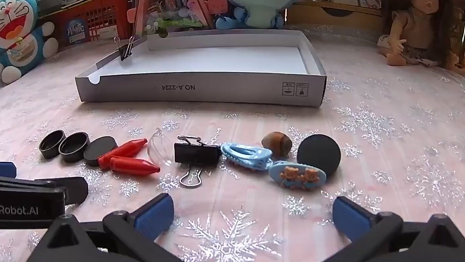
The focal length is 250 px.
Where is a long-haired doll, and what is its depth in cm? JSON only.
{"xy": [417, 5], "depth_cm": 37.5}
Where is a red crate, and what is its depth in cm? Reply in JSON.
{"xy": [100, 17], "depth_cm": 50.6}
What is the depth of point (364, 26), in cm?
50.3
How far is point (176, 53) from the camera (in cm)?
41.9
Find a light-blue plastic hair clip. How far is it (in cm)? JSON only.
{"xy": [251, 157], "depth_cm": 17.8}
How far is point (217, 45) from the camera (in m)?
0.438
